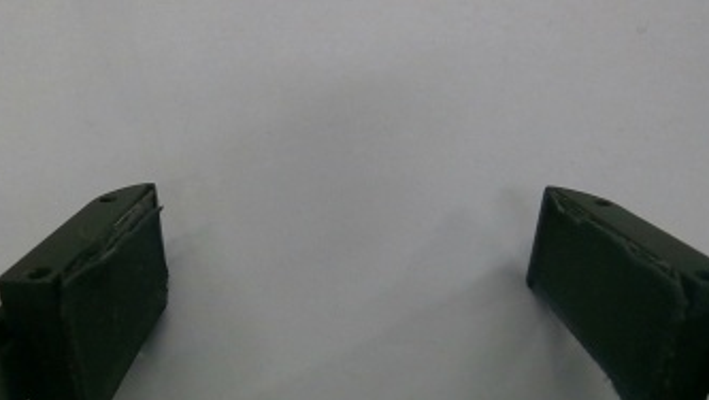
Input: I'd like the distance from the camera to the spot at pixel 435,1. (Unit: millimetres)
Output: Approximately 152 millimetres
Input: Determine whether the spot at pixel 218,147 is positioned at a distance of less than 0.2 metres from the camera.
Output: Yes
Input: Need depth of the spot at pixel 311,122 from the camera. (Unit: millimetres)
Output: Approximately 125 millimetres
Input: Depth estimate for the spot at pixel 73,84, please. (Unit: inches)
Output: Approximately 4.9 inches
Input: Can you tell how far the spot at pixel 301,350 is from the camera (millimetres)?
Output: Approximately 96 millimetres
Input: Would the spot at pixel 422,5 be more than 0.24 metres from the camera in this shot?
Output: No
